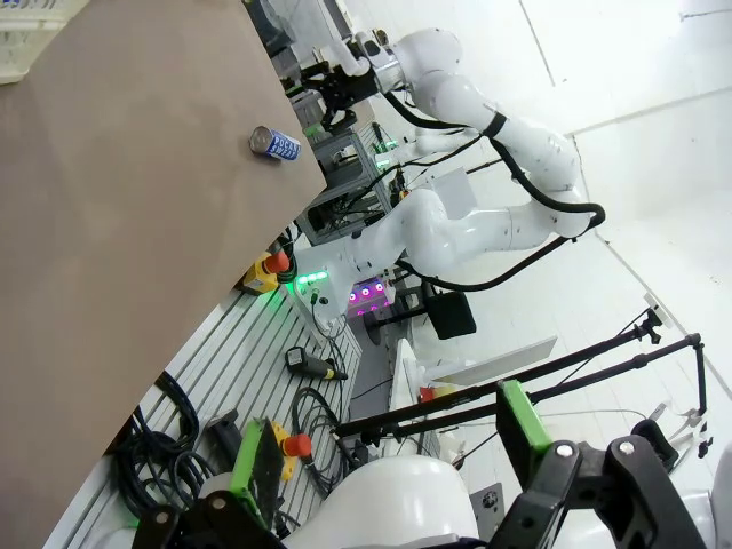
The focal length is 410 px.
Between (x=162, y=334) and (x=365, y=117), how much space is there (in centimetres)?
283.6

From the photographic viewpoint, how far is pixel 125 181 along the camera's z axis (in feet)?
1.308

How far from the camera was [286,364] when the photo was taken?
868mm

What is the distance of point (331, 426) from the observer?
952 mm

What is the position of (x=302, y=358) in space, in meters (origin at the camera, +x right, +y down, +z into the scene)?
(-0.158, 0.139, 0.894)

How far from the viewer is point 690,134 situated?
12.175ft

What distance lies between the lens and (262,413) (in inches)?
29.00

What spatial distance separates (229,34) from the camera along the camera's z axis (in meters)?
0.748

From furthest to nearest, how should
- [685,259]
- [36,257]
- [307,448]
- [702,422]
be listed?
[685,259] → [702,422] → [307,448] → [36,257]

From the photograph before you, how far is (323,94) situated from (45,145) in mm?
512

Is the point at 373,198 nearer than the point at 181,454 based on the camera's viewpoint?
No

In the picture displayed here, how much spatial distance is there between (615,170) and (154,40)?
5071 mm

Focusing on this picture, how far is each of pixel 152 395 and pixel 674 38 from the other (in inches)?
221.80

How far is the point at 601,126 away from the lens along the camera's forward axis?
4.041 m

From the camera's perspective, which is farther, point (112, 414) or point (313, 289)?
point (313, 289)

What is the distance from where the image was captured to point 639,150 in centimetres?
403.1

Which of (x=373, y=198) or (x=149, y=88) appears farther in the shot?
(x=373, y=198)

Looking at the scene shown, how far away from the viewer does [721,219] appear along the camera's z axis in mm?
3495

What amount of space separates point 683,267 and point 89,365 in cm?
450.3

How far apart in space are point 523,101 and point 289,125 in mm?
4119

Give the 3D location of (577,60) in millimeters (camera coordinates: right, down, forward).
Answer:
(2305, -2674, 3761)

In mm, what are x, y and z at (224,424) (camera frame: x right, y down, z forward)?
(-232, 201, 593)

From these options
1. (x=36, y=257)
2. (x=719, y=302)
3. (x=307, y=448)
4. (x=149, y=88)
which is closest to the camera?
(x=36, y=257)
